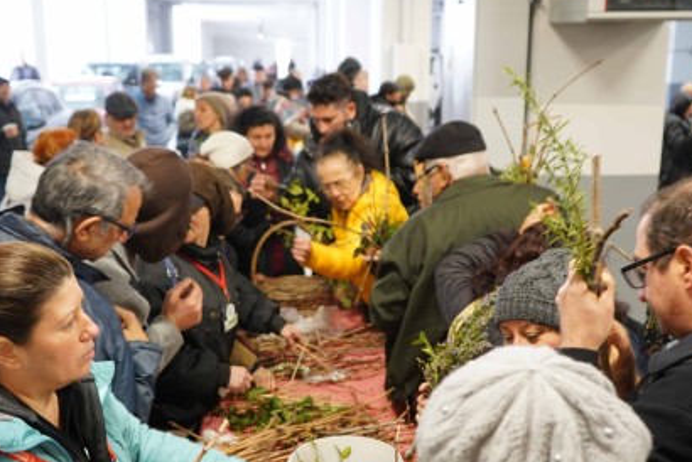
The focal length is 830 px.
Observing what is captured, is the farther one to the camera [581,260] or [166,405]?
[166,405]

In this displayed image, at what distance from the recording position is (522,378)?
2.88 ft

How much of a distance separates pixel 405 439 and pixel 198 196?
3.74ft

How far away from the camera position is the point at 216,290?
2.62 meters

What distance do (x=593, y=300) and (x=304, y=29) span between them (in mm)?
43886

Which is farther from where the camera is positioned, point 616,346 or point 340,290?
point 340,290

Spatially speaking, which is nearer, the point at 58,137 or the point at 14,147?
the point at 58,137

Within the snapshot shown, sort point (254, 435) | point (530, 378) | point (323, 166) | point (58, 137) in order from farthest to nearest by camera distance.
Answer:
point (58, 137)
point (323, 166)
point (254, 435)
point (530, 378)

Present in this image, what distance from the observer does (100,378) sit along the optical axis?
1.69 metres

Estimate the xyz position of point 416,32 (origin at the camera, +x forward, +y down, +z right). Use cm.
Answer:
(891, -210, 74)

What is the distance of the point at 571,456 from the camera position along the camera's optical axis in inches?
33.0

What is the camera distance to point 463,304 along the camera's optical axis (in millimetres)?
2227

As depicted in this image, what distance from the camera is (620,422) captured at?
2.89 feet

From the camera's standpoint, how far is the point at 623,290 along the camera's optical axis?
395 centimetres

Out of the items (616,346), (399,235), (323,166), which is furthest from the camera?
(323,166)

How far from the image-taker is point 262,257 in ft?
13.2

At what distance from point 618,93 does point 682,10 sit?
562 mm

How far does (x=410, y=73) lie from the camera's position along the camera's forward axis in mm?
8744

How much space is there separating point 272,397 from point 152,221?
2.16 feet

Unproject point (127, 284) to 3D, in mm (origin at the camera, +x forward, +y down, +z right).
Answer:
(2227, 145, -594)

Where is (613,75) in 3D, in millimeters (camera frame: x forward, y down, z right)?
(4178, -770, 1322)

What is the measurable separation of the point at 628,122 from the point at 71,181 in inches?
123

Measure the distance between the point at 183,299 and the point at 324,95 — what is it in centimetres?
227
